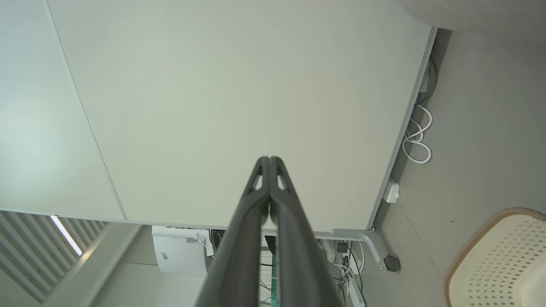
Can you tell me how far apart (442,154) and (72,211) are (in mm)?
1624

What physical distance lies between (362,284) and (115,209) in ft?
4.627

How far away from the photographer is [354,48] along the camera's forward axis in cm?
62.7

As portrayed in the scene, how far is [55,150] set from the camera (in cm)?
84.5

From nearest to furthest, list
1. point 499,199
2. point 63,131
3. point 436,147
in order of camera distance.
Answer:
point 499,199 < point 436,147 < point 63,131

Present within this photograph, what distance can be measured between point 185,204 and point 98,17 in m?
0.752

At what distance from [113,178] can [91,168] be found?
0.320 ft

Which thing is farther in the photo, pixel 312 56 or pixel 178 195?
pixel 178 195

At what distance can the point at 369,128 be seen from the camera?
75.3 cm

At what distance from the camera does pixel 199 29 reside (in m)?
0.614

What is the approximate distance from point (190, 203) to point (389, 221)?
0.921 m

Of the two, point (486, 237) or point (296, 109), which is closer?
point (486, 237)

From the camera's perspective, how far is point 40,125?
2.586 feet

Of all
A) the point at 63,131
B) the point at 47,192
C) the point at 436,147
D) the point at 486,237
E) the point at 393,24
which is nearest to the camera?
the point at 486,237

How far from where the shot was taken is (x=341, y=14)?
585 millimetres

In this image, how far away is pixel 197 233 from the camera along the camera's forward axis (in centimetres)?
130.9

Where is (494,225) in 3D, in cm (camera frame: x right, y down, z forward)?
(38.2, 12.3, 33.2)

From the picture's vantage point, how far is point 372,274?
1.101m

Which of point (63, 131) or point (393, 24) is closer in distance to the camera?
point (393, 24)

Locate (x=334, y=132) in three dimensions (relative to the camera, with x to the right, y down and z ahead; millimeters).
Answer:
(236, -74, 766)

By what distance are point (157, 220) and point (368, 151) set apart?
39.98 inches

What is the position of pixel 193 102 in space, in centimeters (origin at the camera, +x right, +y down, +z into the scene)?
(-26.5, -17.7, 72.5)

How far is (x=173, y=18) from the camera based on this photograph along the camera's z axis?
0.600 m
